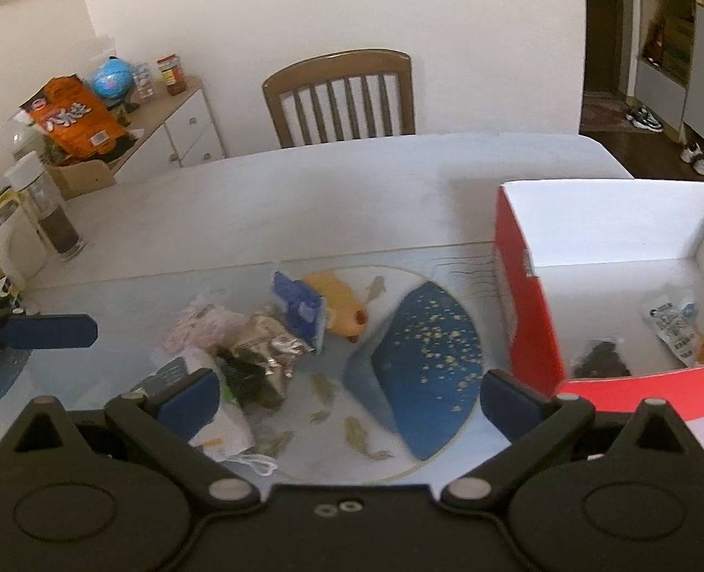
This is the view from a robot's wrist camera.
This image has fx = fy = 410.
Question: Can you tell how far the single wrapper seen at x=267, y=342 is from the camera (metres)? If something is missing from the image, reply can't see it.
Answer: About 0.344 m from the camera.

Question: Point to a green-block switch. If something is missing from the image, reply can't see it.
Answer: can't see it

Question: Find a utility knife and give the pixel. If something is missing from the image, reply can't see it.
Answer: can't see it

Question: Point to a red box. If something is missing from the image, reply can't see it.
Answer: x=530, y=320

